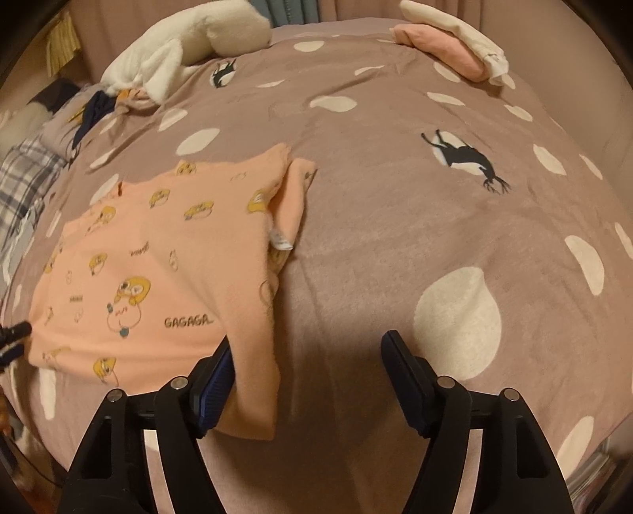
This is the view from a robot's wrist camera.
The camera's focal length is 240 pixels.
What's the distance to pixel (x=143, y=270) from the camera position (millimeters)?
I'd say 152 millimeters.
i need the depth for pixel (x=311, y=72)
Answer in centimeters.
Close to 34.1 centimeters.
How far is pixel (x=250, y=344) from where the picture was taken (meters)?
I'd say 0.099 meters.
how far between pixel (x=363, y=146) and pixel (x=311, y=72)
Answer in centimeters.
Roughly 28.5 centimeters in a straight line.
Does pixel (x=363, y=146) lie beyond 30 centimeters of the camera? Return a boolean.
False
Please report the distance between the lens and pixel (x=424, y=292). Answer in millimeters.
Pixel (x=424, y=292) sits about 133 millimeters away.
